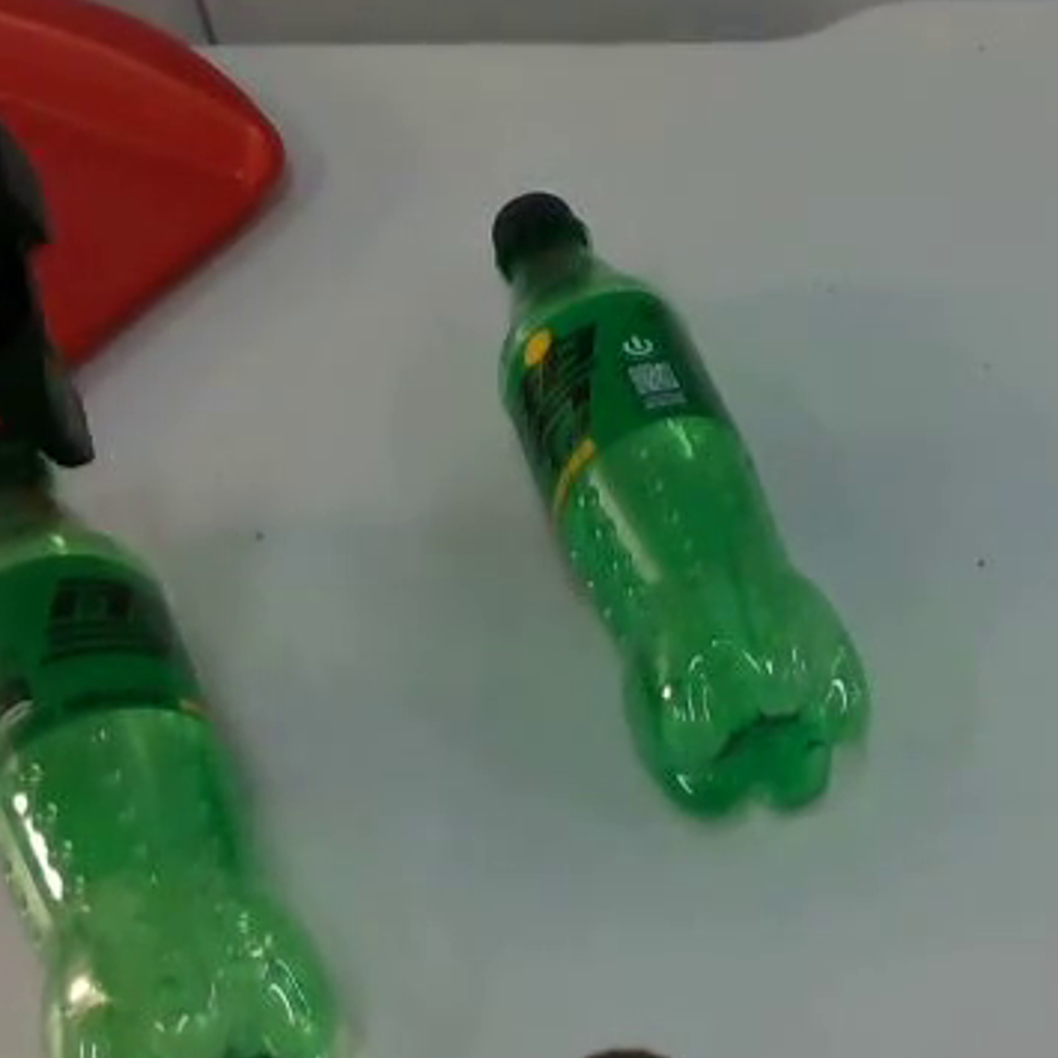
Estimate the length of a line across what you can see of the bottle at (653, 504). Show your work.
True size ≈ 5.5 cm
Opposite edges: (568, 547), (747, 458)
Size in the image = √((747 − 568)² + (547 − 458)²) = 200 px
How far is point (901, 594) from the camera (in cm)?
51.9
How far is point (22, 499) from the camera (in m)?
0.50
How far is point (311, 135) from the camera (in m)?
0.69
